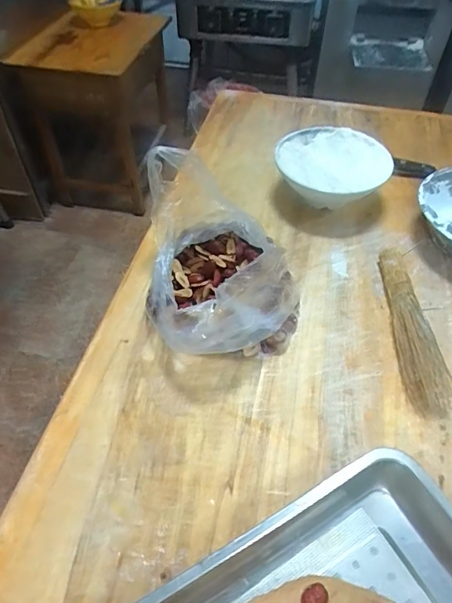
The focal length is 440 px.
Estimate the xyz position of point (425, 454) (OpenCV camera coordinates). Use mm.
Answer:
(235, 179, 512)

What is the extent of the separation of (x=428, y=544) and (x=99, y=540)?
340 mm

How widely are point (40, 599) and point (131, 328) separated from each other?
325mm

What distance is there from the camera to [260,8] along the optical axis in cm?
187.1

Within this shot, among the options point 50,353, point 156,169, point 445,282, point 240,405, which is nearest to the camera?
point 240,405

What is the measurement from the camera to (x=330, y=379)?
57.4cm

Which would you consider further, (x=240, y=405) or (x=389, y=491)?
(x=240, y=405)

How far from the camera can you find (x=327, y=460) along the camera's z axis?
19.89 inches

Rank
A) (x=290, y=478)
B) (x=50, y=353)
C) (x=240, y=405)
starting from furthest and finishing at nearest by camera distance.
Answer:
(x=50, y=353) > (x=240, y=405) > (x=290, y=478)

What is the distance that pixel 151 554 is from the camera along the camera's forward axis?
44.5cm

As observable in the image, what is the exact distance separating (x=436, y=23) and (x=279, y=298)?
7.132 feet

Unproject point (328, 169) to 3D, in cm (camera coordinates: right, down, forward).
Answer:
(17.1, -22.0, 72.7)

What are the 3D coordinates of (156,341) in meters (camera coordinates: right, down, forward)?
(-0.099, 0.057, 0.616)

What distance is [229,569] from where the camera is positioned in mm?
410

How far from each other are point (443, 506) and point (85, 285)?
166.8 cm

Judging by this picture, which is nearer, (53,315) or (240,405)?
(240,405)

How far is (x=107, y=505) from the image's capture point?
47.4 centimetres

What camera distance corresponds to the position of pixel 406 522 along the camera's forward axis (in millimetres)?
456

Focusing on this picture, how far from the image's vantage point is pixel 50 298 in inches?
72.52

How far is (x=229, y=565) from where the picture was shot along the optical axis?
1.338 ft

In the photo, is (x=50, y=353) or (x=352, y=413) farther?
(x=50, y=353)

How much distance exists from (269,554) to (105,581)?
6.44 inches

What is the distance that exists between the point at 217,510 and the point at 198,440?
81 millimetres
